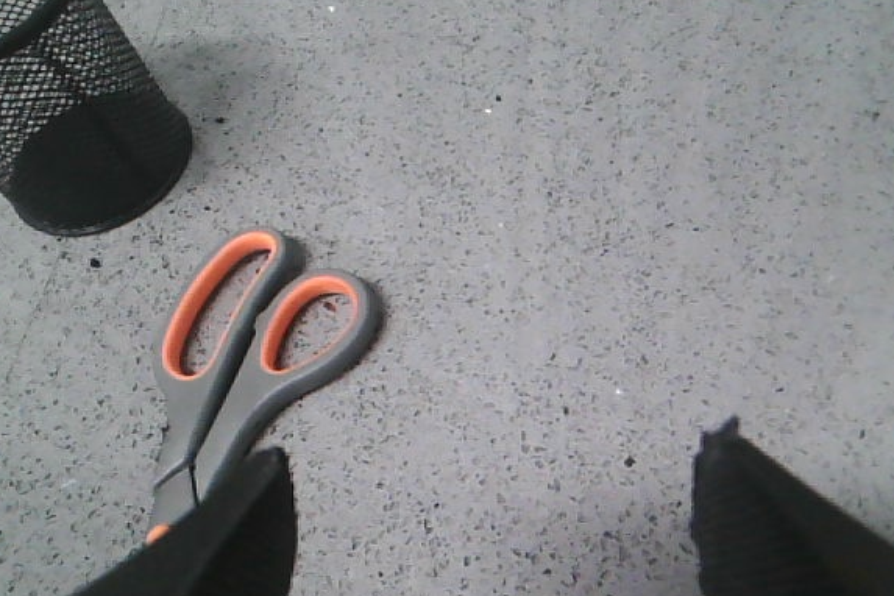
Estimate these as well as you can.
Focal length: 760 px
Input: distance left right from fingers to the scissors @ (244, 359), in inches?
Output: Left by 3.6 inches.
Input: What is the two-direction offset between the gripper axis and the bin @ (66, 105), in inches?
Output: Left by 6.1 inches, up by 1.4 inches.
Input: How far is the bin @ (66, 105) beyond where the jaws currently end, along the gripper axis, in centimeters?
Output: Roughly 19.1 centimeters.
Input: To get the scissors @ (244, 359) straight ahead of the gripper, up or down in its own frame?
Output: Down.
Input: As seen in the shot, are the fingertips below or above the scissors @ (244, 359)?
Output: Below.
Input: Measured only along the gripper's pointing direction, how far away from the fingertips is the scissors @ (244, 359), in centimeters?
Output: Roughly 15.4 centimeters.
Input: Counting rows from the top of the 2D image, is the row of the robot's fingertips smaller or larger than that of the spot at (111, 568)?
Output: Smaller.
